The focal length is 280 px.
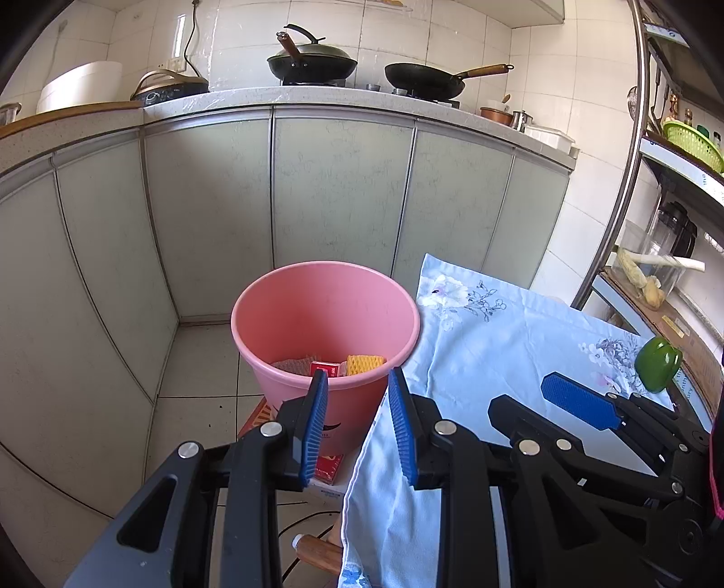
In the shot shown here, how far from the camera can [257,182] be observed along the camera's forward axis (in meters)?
0.67

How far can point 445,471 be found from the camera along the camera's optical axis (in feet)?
0.22

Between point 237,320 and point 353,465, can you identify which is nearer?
point 237,320

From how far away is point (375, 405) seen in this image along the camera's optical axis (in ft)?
1.03

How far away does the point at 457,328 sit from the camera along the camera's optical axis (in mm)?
332

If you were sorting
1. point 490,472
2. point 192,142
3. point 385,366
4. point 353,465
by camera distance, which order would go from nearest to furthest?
point 490,472, point 385,366, point 353,465, point 192,142

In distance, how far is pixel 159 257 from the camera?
2.286 ft

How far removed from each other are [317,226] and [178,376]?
645 millimetres

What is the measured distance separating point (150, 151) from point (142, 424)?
71.6 centimetres

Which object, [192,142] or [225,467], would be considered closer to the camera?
[225,467]

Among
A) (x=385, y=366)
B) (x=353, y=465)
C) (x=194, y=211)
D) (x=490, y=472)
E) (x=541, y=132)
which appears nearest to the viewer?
(x=490, y=472)

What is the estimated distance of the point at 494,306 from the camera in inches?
15.09

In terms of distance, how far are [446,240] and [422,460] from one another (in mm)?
954

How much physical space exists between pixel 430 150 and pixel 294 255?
1.711 ft

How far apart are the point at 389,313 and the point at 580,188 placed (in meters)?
1.11

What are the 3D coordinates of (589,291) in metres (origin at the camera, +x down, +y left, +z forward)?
(-0.043, -0.607, 0.554)

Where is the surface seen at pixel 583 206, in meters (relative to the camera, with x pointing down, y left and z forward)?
(-0.420, -0.931, 0.826)

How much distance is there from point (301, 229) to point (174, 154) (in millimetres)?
441

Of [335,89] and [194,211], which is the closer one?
[335,89]

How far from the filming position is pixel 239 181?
64.9 cm

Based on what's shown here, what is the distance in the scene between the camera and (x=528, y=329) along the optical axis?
1.164ft

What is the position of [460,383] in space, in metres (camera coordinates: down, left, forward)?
(0.080, -0.106, 0.275)

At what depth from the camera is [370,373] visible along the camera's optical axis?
0.26 meters
